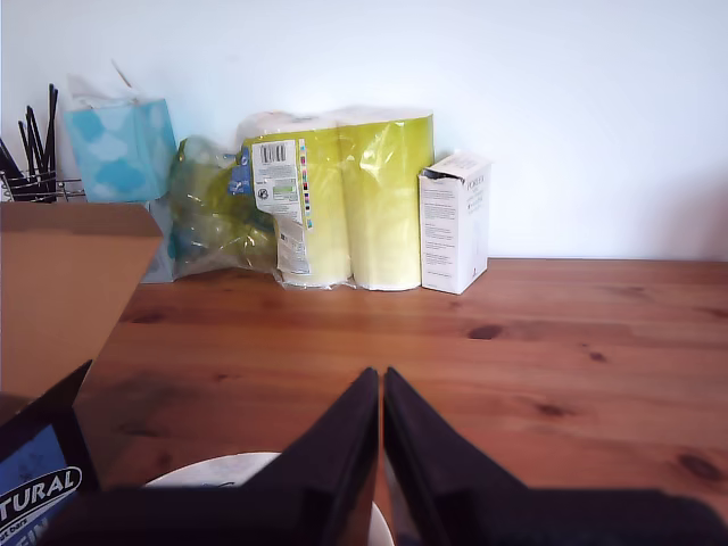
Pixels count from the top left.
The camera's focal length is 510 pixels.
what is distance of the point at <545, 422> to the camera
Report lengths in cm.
Roughly 41.1 centimetres from the viewpoint.
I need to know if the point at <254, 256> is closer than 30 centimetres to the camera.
no
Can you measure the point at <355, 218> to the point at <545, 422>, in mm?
Just about 336 millimetres.
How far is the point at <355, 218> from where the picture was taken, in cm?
The depth is 64.0 centimetres.
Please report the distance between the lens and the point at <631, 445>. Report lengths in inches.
15.0 inches.
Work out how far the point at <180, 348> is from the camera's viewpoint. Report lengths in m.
Close to 0.567 metres.
